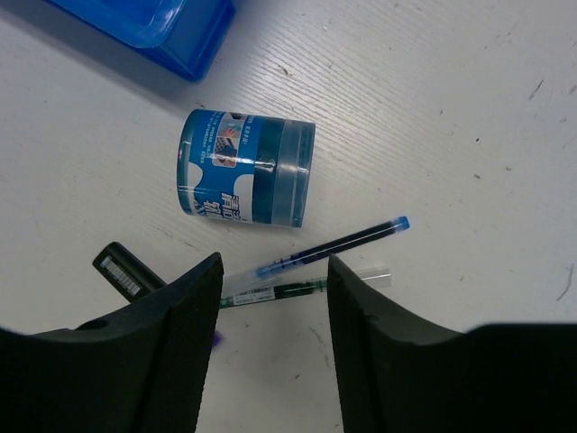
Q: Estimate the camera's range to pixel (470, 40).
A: approximately 9.2 in
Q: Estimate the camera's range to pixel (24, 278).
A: approximately 10.3 in
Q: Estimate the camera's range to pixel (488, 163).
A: approximately 9.6 in
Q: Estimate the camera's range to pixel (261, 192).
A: approximately 7.4 in
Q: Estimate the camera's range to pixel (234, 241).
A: approximately 10.0 in
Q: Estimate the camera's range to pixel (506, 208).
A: approximately 9.7 in
